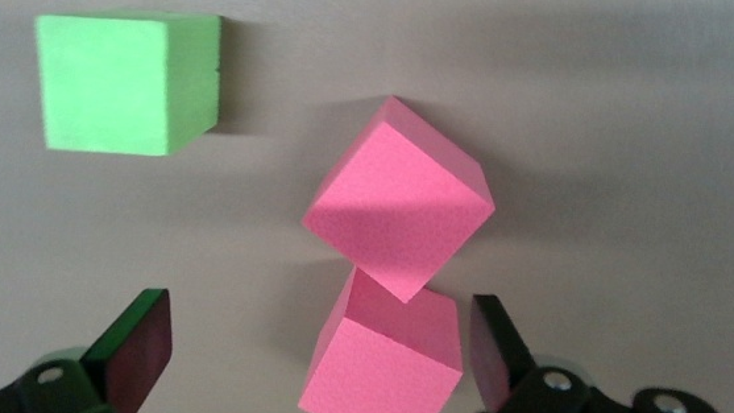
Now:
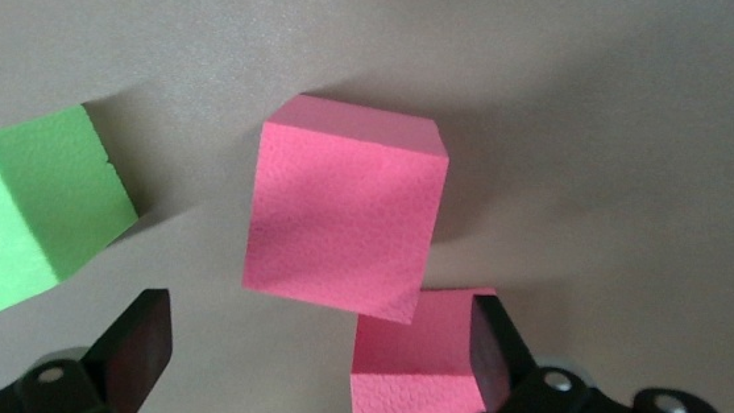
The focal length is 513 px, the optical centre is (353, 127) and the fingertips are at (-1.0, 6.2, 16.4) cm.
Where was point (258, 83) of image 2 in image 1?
[364, 71]
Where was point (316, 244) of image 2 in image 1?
[371, 220]
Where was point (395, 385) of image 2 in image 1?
[371, 339]
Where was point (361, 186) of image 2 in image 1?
[425, 197]
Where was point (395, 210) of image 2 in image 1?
[439, 224]
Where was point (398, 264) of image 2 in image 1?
[421, 260]
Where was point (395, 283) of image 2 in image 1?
[412, 271]
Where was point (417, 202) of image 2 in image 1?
[457, 226]
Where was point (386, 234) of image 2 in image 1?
[424, 236]
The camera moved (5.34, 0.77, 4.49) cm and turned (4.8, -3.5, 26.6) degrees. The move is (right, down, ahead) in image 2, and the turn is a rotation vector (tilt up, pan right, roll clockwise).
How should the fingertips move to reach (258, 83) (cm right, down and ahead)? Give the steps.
In image 1: (364, 71)
Lens distortion: small
With the camera's turn undone = (364, 71) rotated by (-4.8, 3.5, -26.6) degrees = (378, 106)
Parallax in x = 378 − 258 = 120 px
Pixels from centre = 378 − 353 = 25 px
Depth = (focal length × move right − pixels from centre × move ahead) ÷ parallax = (513 × 5.34 − 25 × 4.49) ÷ 120 = (2739.42 − 112.25) ÷ 120 = 2627.17 ÷ 120 = 21.9 cm
Right of the camera = (x − centre x) × depth ÷ focal length = (258 − 353) × 21.9 ÷ 513 = -4.1 cm
Down from the camera = (y − centre y) × depth ÷ focal length = (83 − 127) × 21.9 ÷ 513 = -1.9 cm
From the fingertips = (right, down, depth) − fingertips = (-4.1, -1.9, 21.9) − (-1.0, 6.2, 16.4) = (-3.1, -8.1, 5.5) cm
Is that point where the fingertips would close? no
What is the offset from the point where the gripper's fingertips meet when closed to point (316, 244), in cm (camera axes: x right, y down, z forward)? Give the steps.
In image 1: (371, 220)
Lens distortion: small
With the camera's turn undone = (371, 220) rotated by (-4.8, 3.5, -26.6) degrees = (453, 239)
Parallax in x = 453 − 316 = 137 px
Pixels from centre = 453 − 353 = 100 px
Depth = (focal length × move right − pixels from centre × move ahead) ÷ parallax = (513 × 5.34 − 100 × 4.49) ÷ 137 = (2739.42 − 449) ÷ 137 = 2290.42 ÷ 137 = 16.7 cm
Right of the camera = (x − centre x) × depth ÷ focal length = (316 − 353) × 16.7 ÷ 513 = -1.2 cm
Down from the camera = (y − centre y) × depth ÷ focal length = (244 − 127) × 16.7 ÷ 513 = 3.8 cm
From the fingertips = (right, down, depth) − fingertips = (-1.2, 3.8, 16.7) − (-1.0, 6.2, 16.4) = (-0.2, -2.4, 0.3) cm
Is that point where the fingertips would close? no
